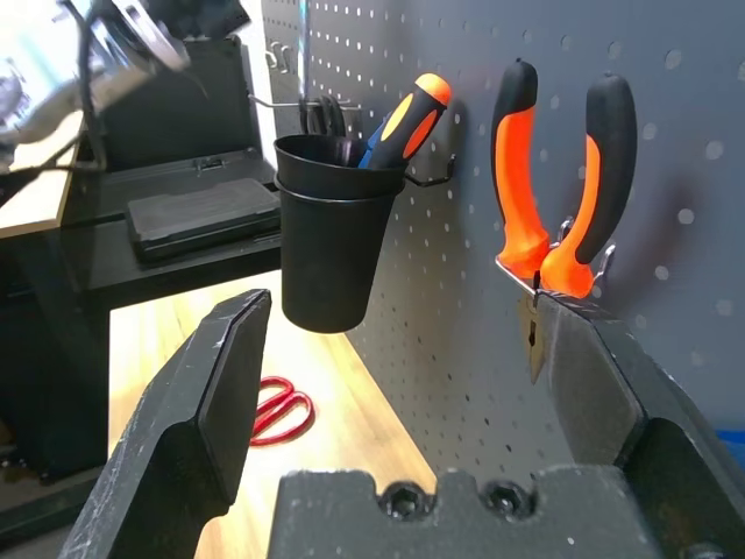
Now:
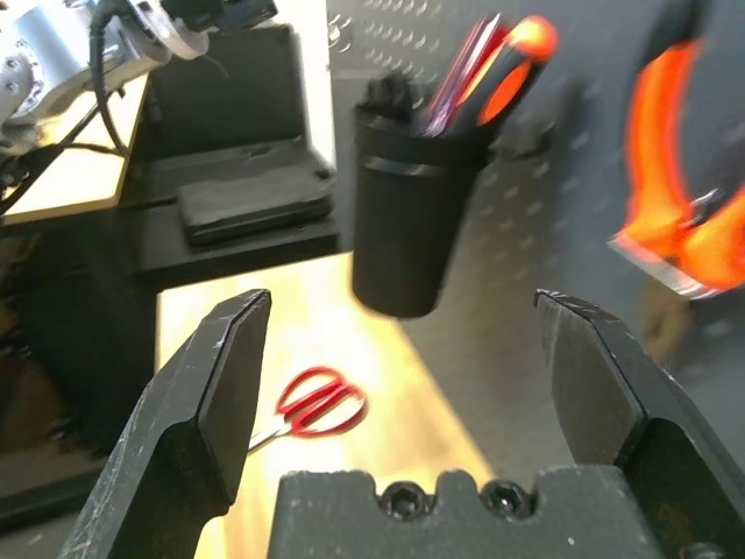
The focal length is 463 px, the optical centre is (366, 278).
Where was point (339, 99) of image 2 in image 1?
[280, 117]
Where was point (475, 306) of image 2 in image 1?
[406, 316]
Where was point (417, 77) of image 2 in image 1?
[346, 104]
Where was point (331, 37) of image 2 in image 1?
[270, 60]
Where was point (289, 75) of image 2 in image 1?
[238, 87]
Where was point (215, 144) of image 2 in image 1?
[165, 157]
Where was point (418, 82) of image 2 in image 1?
[346, 109]
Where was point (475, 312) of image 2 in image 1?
[407, 321]
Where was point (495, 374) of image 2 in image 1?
[426, 377]
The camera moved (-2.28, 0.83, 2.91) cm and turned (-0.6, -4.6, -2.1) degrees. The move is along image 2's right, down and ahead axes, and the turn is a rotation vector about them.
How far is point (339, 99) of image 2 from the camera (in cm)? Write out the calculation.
Same point in image 1: (280, 117)
Lens distortion: small
Corrected for the turn = (280, 117) rotated by (0.6, 4.6, 2.1) degrees = (324, 111)
Disparity in x = 324 − 339 = -15 px
Pixels from centre = 324 − 366 = -42 px
Depth = (focal length × move right − pixels from centre × move ahead) / disparity = (463 × (-2.28) − (-42) × 2.91) / (-15) = (-1055.64 − (-122.22)) / (-15) = -933.42 / (-15) = 62.2 cm
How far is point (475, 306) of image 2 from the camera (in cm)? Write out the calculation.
Same point in image 1: (406, 316)
Lens distortion: small
Corrected for the turn = (406, 316) rotated by (0.6, 4.6, 2.1) degrees = (442, 314)
Disparity in x = 442 − 475 = -33 px
Pixels from centre = 442 − 366 = 76 px
Depth = (focal length × move right − pixels from centre × move ahead) / disparity = (463 × (-2.28) − 76 × 2.91) / (-33) = (-1055.64 − 221.16) / (-33) = -1276.8 / (-33) = 38.7 cm
